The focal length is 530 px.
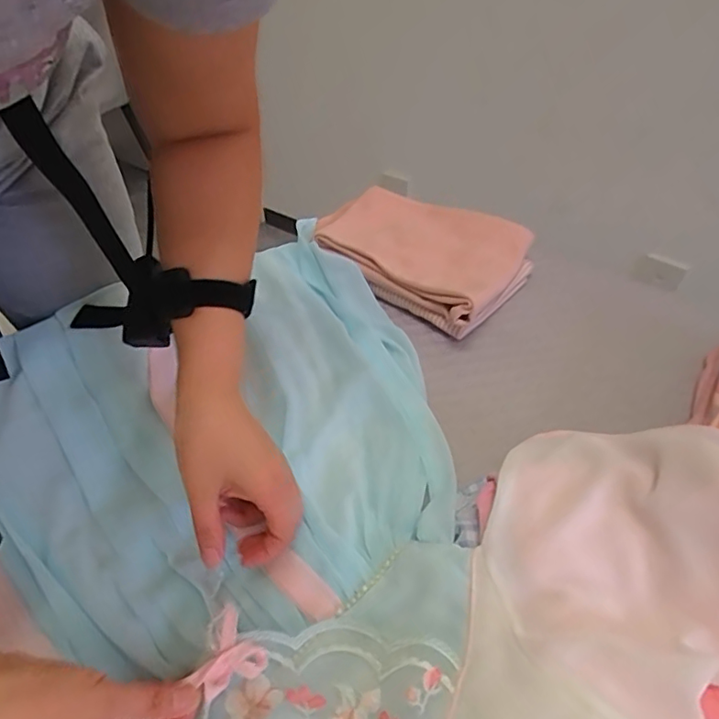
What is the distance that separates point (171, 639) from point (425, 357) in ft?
1.241

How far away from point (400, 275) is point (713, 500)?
397mm

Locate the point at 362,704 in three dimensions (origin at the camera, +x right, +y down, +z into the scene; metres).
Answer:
(0.002, 0.224, 0.344)

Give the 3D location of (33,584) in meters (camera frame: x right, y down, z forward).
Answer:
(-0.244, 0.169, 0.397)

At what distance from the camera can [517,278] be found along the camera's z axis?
2.257 feet

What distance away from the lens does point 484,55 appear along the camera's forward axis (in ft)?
3.500

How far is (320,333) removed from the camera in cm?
60.9

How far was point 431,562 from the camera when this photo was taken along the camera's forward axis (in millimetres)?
389

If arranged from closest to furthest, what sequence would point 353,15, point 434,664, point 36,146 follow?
point 434,664 → point 36,146 → point 353,15

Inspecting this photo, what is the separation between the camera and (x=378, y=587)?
0.397 metres

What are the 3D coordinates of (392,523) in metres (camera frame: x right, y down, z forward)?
(0.028, 0.135, 0.437)

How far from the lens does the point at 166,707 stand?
31.9 centimetres

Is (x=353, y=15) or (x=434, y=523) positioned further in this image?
(x=353, y=15)

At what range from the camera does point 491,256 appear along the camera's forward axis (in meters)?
0.675

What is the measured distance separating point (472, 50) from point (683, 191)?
0.501 meters

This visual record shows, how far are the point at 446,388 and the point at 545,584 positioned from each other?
0.887ft

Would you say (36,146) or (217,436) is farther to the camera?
(36,146)

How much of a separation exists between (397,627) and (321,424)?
0.198 m

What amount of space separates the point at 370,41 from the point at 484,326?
851 mm

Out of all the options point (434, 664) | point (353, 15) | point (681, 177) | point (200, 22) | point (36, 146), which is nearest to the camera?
point (200, 22)

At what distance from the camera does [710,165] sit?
88.2 centimetres

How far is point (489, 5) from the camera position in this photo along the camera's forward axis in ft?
3.412

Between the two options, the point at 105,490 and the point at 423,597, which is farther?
the point at 105,490
